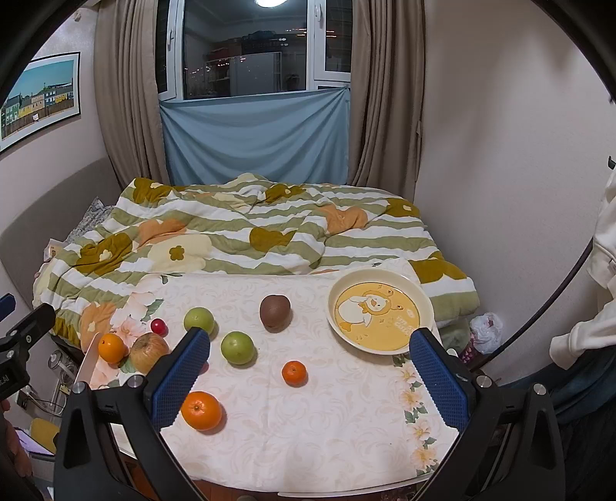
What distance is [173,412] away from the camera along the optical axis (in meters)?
0.066

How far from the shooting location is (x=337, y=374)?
330 millimetres

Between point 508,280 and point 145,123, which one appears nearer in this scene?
point 508,280

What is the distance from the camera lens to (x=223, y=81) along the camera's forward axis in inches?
45.30

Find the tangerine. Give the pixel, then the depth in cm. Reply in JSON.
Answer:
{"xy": [294, 373], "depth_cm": 30.6}

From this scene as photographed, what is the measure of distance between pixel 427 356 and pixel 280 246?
2.436 feet

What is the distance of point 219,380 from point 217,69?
1.724 metres

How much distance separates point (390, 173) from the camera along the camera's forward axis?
1.427 meters

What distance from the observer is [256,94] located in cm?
120.7

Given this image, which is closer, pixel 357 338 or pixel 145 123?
pixel 357 338

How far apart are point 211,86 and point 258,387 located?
171.2 cm

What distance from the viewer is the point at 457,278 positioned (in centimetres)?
60.5

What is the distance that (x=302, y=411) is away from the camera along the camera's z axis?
28.3 centimetres

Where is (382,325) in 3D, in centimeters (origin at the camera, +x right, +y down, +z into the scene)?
(13.0, 11.0, 39.4)

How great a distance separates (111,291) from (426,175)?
5.457 ft

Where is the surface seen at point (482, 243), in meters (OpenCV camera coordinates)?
(0.706, -0.079, 0.771)

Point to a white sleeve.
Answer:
(585, 339)

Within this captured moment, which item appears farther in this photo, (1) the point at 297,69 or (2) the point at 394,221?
(1) the point at 297,69

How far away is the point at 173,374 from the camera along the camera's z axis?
0.235 ft
